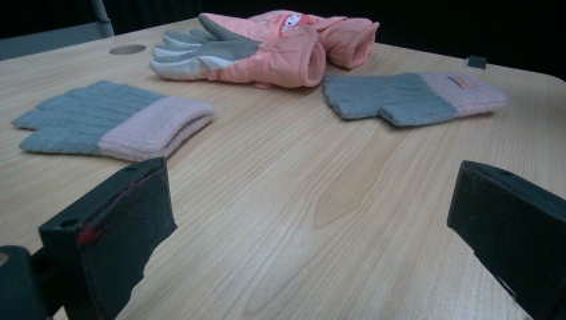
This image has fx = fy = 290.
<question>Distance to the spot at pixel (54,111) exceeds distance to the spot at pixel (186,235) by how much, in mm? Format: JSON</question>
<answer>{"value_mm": 95}</answer>
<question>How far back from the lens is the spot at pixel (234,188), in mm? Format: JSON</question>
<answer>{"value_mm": 189}</answer>
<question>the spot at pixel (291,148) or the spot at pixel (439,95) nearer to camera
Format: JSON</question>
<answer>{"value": "spot at pixel (291,148)"}</answer>
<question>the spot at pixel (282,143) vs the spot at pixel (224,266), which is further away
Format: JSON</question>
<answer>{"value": "spot at pixel (282,143)"}</answer>
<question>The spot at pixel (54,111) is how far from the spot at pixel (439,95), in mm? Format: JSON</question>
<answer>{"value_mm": 353}</answer>
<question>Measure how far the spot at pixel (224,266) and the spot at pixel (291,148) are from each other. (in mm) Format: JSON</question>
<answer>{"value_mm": 108}</answer>
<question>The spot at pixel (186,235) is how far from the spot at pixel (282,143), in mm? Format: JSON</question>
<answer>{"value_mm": 104}</answer>
